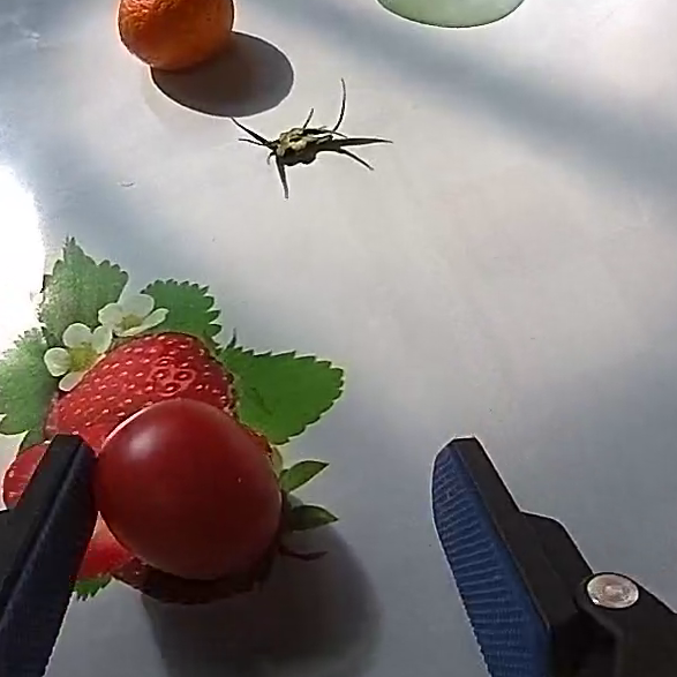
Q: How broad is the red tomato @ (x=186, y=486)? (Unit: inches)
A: It measures about 1.3 inches.
